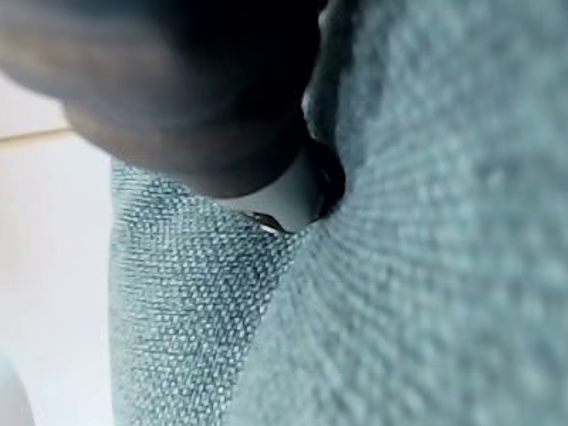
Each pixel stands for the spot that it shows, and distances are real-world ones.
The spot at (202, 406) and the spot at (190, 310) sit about 1 inch from each other.
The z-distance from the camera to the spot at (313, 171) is 3 inches.
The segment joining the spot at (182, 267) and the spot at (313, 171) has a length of 2 inches.
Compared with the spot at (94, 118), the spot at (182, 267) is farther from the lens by 2 inches.
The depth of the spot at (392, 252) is 3 inches.
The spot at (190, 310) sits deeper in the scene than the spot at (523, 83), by 3 inches.
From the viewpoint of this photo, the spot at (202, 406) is 4 inches away.
